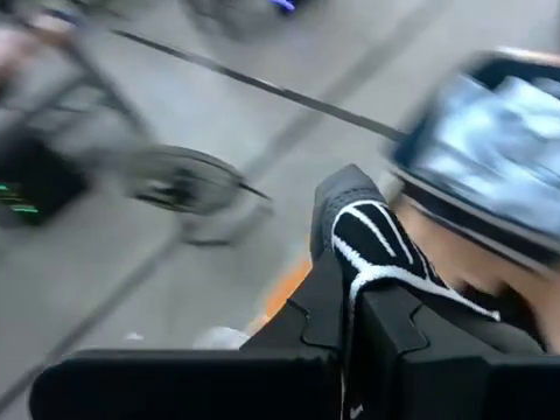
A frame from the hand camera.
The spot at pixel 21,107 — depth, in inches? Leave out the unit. 109.8
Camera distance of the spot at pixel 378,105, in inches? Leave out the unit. 85.0
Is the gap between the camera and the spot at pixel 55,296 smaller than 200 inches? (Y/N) Y
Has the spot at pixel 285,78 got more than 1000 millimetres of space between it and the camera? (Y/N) Y
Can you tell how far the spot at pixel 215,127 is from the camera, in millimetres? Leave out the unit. 2625
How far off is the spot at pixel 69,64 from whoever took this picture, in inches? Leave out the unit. 115.8
